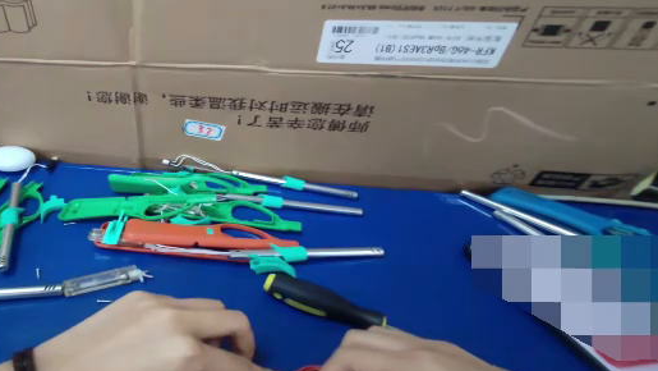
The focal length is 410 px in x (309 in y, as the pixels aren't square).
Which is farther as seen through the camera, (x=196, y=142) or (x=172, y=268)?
(x=196, y=142)

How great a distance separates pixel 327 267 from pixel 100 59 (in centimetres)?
32.1

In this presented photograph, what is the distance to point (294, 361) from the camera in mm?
305

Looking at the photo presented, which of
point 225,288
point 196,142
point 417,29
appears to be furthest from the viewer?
point 196,142

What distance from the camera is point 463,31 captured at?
368mm

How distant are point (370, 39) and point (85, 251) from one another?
346 mm

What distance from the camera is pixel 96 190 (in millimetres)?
393

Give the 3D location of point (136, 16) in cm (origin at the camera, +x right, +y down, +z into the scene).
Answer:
(-15.9, -19.4, 30.5)

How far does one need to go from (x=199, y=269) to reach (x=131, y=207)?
4.00 inches

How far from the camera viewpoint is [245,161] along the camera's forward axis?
45.7cm

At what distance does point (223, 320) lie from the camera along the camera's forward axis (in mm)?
241

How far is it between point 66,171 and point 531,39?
1.555 feet

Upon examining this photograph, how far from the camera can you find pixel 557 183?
542mm

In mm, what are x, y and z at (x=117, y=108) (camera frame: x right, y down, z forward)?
(-214, -102, 380)

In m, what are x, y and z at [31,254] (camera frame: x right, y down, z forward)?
(-0.246, 0.084, 0.306)

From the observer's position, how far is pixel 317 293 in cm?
33.0

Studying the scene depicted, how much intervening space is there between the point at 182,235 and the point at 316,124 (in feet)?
0.65

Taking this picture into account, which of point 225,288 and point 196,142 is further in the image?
point 196,142

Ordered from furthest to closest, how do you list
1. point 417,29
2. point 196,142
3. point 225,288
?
point 196,142 > point 417,29 > point 225,288

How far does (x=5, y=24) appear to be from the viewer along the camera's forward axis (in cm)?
28.6

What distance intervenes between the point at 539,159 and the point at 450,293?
21.5cm

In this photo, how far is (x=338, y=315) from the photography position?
32.6 cm
